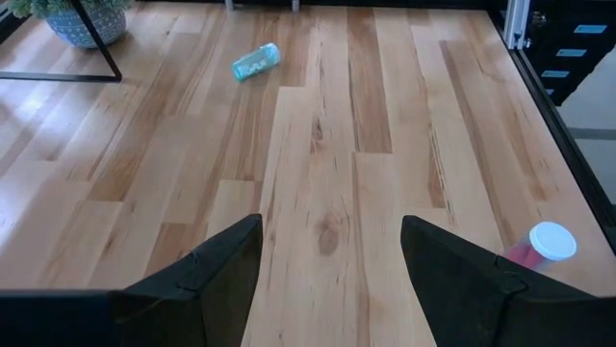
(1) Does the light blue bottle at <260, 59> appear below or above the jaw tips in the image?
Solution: The light blue bottle at <260, 59> appears above the jaw tips in the image.
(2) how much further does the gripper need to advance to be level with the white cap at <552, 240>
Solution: That'd be 9 cm.
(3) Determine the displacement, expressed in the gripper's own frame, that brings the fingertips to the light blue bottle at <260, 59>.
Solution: Using the gripper's own axes, the move from the fingertips to the light blue bottle at <260, 59> is 8 cm to the left, 6 cm up and 34 cm forward.
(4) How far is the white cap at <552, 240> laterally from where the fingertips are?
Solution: Just about 16 cm to the right.
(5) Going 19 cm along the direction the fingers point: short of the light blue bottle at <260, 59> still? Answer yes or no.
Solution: yes
